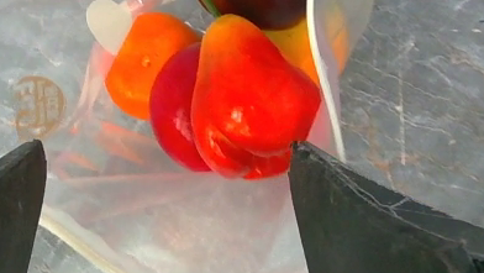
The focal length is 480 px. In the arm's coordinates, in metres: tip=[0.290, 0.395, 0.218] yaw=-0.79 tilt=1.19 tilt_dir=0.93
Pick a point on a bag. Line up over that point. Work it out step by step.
Bag: at (243, 258)
Going straight down, the gripper lands at: (220, 169)
Error right in the picture ≈ -0.023 m (measured parallel to the ground, though from here the point appears right of the landing spot)
Error up in the picture ≈ -0.045 m
Picture right, in the arm's axes = (cos(yaw), sin(yaw)) = (cos(-0.79), sin(-0.79)) = (0.704, -0.710)
Picture up, in the arm's axes = (-sin(yaw), cos(yaw)) = (0.710, 0.704)
Move = error right × picture right + error up × picture up = -0.023 × (0.704, -0.710) + (-0.045) × (0.710, 0.704) = (-0.048, -0.015) m
New position = tip + move = (0.290, 0.395) + (-0.048, -0.015) = (0.242, 0.380) m
Length of the move = √((-0.048)² + (-0.015)²) = 0.050 m
Lined up to begin with (within 0.02 m)? 0.050 ≥ 0.02, so no
